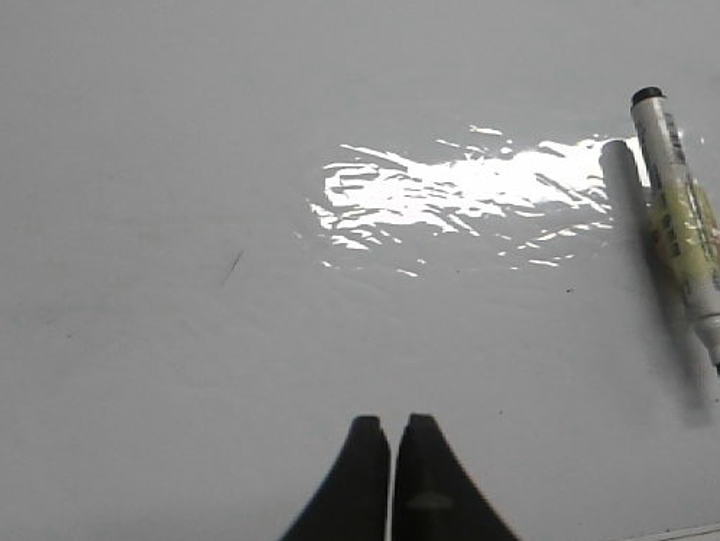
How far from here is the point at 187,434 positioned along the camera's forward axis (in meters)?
0.254

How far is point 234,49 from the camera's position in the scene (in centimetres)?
32.4

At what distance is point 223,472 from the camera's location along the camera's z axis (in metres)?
0.248

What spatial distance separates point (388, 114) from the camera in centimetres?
31.8

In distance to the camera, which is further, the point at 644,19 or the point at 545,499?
the point at 644,19

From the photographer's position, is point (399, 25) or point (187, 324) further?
point (399, 25)

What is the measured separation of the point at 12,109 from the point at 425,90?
0.175 m

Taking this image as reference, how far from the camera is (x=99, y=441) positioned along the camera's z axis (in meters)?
0.251

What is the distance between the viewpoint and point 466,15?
0.342m

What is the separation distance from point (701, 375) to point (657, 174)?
0.085 metres

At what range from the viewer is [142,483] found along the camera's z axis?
24.5cm

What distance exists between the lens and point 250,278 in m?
0.283

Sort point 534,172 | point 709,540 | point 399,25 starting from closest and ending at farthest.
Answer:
point 709,540, point 534,172, point 399,25

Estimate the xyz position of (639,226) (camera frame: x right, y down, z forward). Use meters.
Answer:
(0.120, -0.019, 0.302)

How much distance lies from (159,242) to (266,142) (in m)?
0.063

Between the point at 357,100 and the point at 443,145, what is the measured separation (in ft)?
0.143

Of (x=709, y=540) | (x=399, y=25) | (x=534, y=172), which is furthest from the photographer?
(x=399, y=25)

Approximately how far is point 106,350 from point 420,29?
0.658ft

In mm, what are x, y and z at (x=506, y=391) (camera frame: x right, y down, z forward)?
(55, 45, 266)

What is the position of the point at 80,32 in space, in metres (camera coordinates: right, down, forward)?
(-0.123, -0.105, 0.321)

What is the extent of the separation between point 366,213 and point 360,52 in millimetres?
83

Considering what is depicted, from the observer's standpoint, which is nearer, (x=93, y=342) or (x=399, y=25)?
(x=93, y=342)

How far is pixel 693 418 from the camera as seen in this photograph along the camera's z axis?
0.264 m
